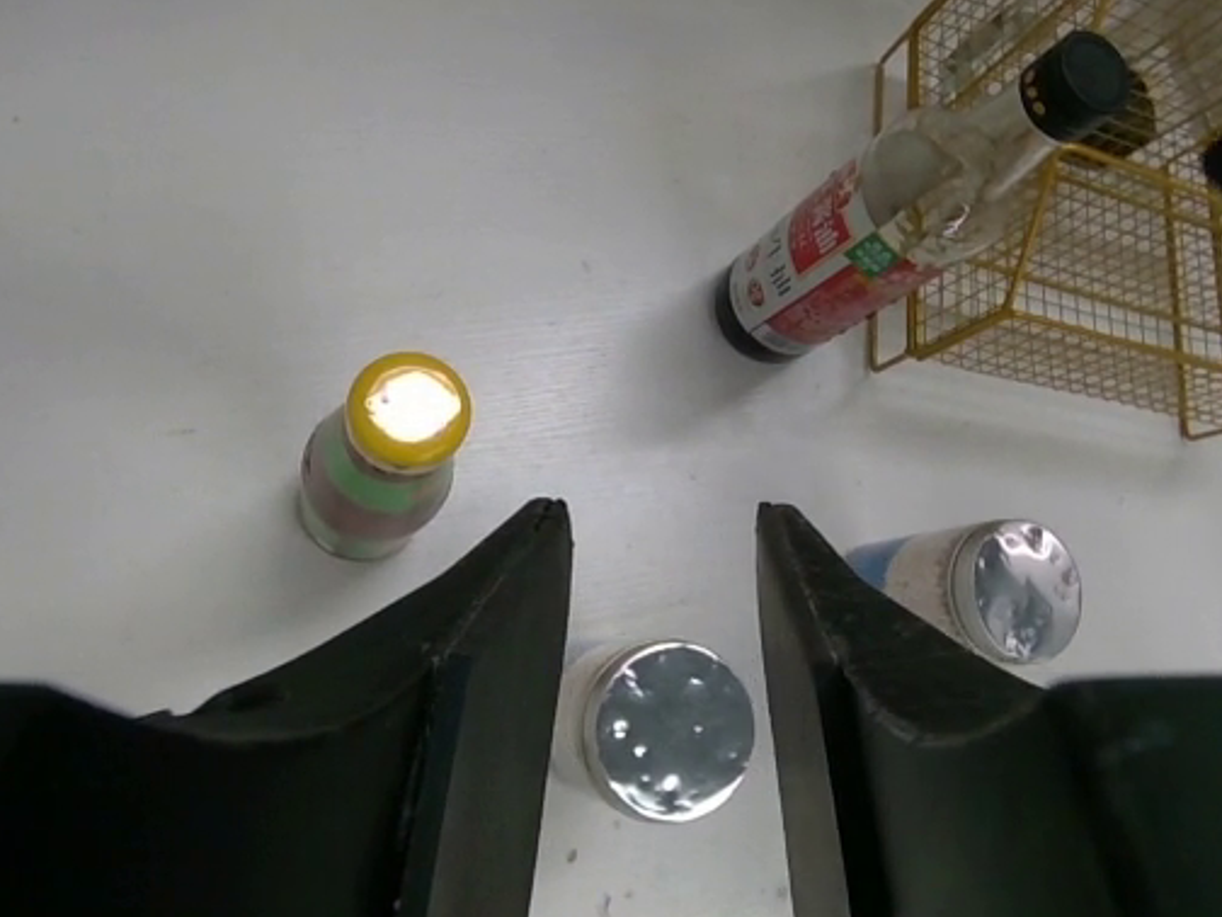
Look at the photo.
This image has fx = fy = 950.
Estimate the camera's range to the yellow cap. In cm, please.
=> Roughly 25.9 cm.
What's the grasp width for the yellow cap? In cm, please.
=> I'd say 3.2 cm.
